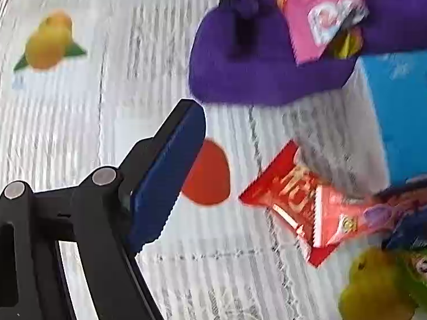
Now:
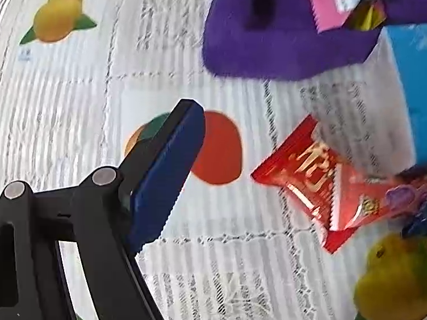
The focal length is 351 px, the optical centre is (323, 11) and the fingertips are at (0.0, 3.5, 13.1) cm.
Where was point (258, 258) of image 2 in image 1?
[248, 273]
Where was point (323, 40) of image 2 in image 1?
[302, 71]
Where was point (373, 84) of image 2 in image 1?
[351, 110]
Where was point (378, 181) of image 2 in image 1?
[356, 201]
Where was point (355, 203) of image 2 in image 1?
[336, 221]
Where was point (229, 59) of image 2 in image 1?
[213, 89]
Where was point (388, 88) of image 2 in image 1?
[364, 116]
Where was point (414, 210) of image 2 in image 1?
[391, 227]
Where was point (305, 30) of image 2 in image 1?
[285, 61]
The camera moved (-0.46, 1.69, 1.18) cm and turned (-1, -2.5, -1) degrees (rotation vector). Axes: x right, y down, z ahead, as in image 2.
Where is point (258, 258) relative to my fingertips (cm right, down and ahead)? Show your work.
Match in image 1: (248, 273)
Lens distortion: too large to triangulate
Depth ~ 16.6 cm
Right of the camera ~ -3.9 cm
Down from the camera ~ 14.6 cm
Offset = (right, down, depth) - fingertips = (-3.9, 14.6, 16.6) - (0.0, 3.5, 13.1) = (-3.9, 11.1, 3.5) cm
If I closed now, would that point be between the fingertips? no
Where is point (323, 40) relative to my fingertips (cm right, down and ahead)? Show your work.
Match in image 1: (302, 71)
Lens distortion: small
Without the rotation = (302, 71) rotated by (1, 2.5, 1) degrees = (316, 64)
Disparity in y = 64 - 40 = 24 px
Pixels from centre = 64 - 11 = 53 px
Depth = (focal length * move down - pixels from centre * move ahead) / disparity = (351 * 1.69 - 53 * 1.18) / 24 = (593.19 - 62.54) / 24 = 530.65 / 24 = 22.1 cm
Right of the camera = (x - centre x) * depth / focal length = (323 - 323) * 22.1 / 351 = 0.0 cm
Down from the camera = (y - centre y) * depth / focal length = (40 - 11) * 22.1 / 351 = 1.8 cm
Offset = (right, down, depth) - fingertips = (0.0, 1.8, 22.1) - (0.0, 3.5, 13.1) = (0.0, -1.7, 9.0) cm
If I closed now, would that point be between the fingertips? no
